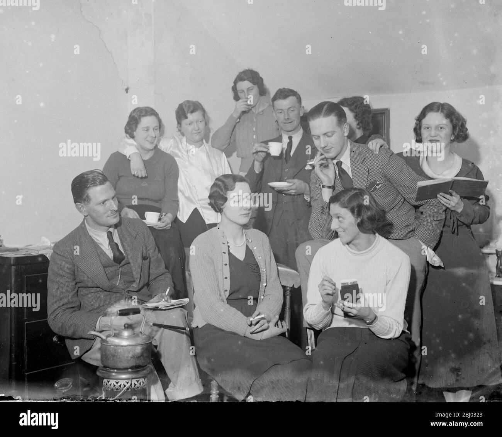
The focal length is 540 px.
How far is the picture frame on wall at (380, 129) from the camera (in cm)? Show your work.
Edges: (388, 108), (389, 146)
Physical span ≈ 24.9 cm
Span in pixels = √((389 − 388)² + (146 − 108)²) = 38 px
Depth = focal length × physical span ÷ span in pixels = 540 × 24.9 ÷ 38 = 353.8 cm
